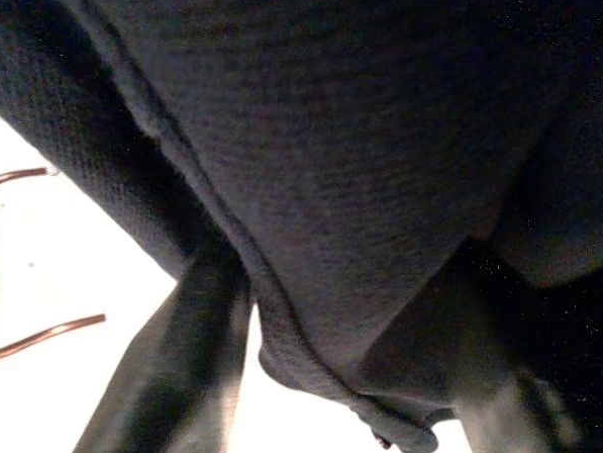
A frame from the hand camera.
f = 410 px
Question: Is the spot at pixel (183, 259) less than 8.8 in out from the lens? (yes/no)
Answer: Yes

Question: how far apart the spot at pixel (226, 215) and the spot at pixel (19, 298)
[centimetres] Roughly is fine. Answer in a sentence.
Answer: In the real scene, the spot at pixel (226, 215) and the spot at pixel (19, 298) are separated by 98 cm, point to point.

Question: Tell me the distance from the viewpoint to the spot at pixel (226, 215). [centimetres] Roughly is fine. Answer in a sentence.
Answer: The spot at pixel (226, 215) sits 6 cm from the camera.

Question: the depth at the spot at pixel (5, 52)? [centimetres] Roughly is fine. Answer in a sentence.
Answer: Relative to the camera, the spot at pixel (5, 52) sits at a depth of 6 cm.

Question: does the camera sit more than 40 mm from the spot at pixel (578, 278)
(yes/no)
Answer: Yes

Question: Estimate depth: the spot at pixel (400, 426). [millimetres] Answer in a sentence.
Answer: The camera sees the spot at pixel (400, 426) at a depth of 128 mm.

